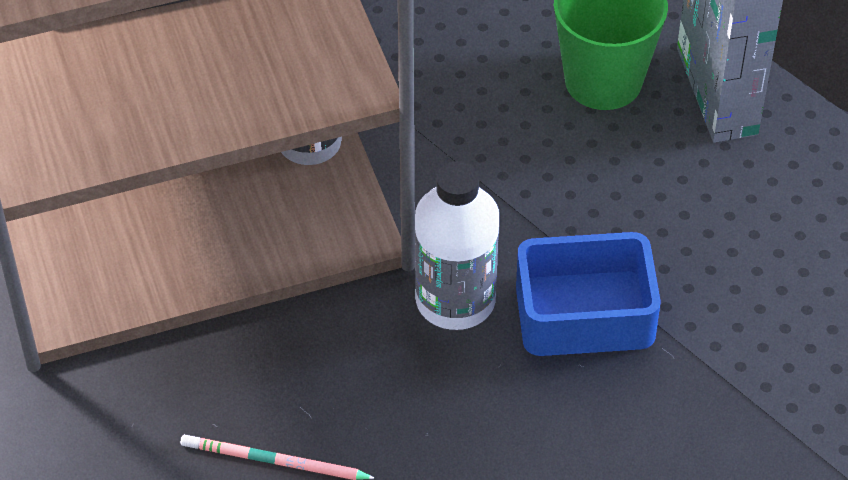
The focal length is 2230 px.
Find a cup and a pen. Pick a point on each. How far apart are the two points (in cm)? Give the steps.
Cup: at (605, 64), depth ≈ 173.5 cm
Pen: at (273, 458), depth ≈ 158.5 cm
Difference across the image ≈ 38.3 cm
Depth difference = 173.5 - 158.5 = 15.0 cm
Distance = sqrt(difference across the image^2 + depth difference^2) = sqrt(38.3^2 + 15.0^2) = 41.1 cm
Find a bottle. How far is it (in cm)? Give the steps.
Position in the image: (456, 249)
Edge pixels: (415, 245), (497, 245)
Size in the image = 497 - 415 = 82 px
Actual size ≈ 5.9 cm
Depth = focal length * actual size / size in the image = 2230 * 5.9 / 82 = 160.5 cm
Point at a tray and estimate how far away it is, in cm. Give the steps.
Position in the image: (587, 293)
Edge pixels: (517, 298), (657, 289)
Size in the image = sqrt((657 - 517)^2 + (298 - 289)^2) = 140 px
Actual size ≈ 10.2 cm
Depth = focal length * actual size / size in the image = 2230 * 10.2 / 140 = 162.5 cm
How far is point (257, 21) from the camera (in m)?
1.60
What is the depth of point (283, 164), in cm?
174.1
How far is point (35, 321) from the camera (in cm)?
165.0
